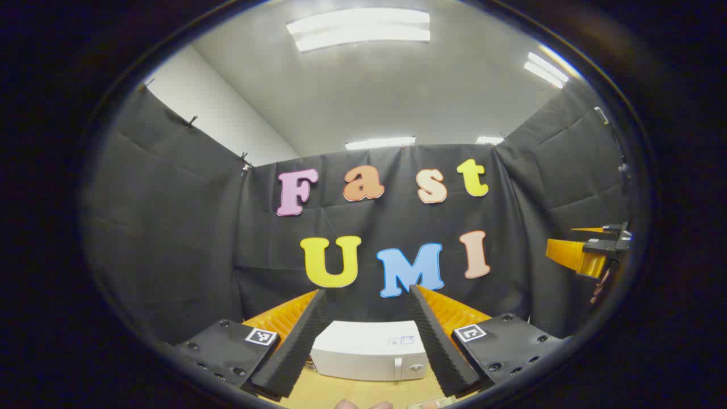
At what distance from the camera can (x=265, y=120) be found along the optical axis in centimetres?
215.7

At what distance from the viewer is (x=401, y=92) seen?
1.696 meters

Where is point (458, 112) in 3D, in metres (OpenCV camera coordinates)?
(1.253, -1.453, 1.859)

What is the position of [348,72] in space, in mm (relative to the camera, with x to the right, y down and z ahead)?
(-173, -1693, 1461)

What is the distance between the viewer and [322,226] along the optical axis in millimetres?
1055

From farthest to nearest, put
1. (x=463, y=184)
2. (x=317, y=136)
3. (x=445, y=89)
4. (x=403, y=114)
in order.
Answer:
(x=317, y=136) → (x=403, y=114) → (x=445, y=89) → (x=463, y=184)

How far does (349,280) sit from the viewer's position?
0.927 meters

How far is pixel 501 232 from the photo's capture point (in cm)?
91.5

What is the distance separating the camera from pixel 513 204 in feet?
2.988

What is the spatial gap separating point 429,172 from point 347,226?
2.197 feet

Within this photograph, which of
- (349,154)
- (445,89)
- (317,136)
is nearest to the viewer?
(349,154)

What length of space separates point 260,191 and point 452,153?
1.457 meters

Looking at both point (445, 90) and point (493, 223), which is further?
point (445, 90)

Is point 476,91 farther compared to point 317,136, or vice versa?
point 317,136

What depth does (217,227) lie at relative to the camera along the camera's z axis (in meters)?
0.851

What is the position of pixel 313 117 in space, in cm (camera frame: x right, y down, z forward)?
(-74.1, -149.3, 226.6)

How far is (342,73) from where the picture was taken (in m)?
1.471

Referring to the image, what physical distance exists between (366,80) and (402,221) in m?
1.824

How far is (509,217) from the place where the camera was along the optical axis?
0.904 meters

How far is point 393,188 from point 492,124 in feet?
7.407

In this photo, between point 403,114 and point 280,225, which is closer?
point 280,225

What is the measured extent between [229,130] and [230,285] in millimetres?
1812

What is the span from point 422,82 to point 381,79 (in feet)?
1.534
